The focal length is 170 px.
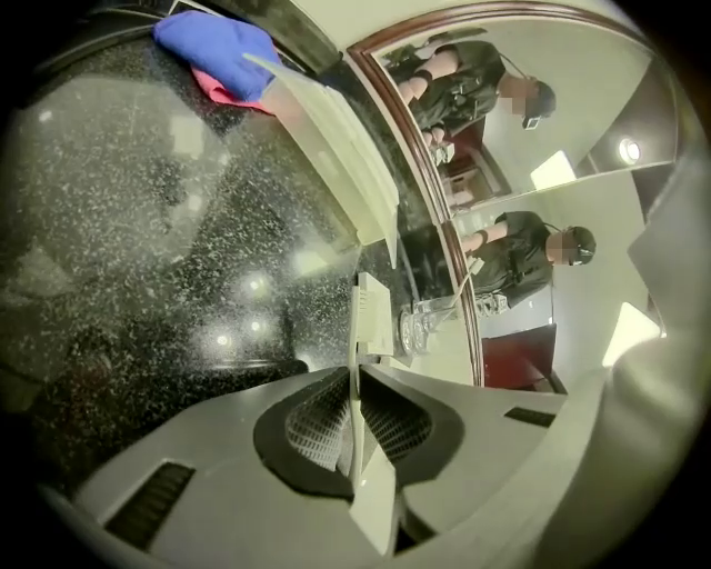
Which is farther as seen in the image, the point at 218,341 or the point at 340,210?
the point at 340,210

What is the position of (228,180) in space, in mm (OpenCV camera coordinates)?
(-78, -63, 82)

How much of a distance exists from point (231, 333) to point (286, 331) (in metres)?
0.033

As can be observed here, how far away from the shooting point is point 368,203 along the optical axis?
0.161 meters

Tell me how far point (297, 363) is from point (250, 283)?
0.057 m

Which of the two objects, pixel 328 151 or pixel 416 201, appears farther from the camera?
pixel 416 201

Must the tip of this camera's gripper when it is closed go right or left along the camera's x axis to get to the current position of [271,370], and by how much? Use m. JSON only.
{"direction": "left", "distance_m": 0.053}

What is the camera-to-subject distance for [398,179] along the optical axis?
0.984ft

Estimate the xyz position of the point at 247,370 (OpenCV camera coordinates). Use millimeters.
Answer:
(-53, 45, 71)

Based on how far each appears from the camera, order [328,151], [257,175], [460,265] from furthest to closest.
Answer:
[460,265] > [328,151] > [257,175]

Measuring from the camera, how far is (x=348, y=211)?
0.614ft

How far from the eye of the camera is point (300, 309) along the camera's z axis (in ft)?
0.363

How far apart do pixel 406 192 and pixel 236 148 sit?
0.316 m

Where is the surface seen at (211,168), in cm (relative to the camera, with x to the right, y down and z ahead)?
(-8.5, -6.8, 7.2)

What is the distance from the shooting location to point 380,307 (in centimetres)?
19.0

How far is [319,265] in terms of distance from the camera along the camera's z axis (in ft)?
0.451

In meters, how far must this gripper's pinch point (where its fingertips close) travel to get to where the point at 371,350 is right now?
0.047

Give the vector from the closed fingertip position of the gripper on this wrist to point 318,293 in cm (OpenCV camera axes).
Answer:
(-3.4, -4.4, 1.8)

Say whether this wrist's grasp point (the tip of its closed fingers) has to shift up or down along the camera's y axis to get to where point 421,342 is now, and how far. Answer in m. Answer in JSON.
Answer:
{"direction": "down", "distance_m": 0.052}

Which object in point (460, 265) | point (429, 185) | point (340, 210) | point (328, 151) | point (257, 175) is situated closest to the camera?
point (257, 175)

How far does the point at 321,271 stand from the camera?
13.8 centimetres

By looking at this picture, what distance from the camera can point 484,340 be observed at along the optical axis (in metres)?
1.406

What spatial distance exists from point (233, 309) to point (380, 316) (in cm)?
14.5

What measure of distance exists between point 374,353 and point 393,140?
33.8 cm

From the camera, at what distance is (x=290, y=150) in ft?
0.449

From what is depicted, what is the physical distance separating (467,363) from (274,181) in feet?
1.773
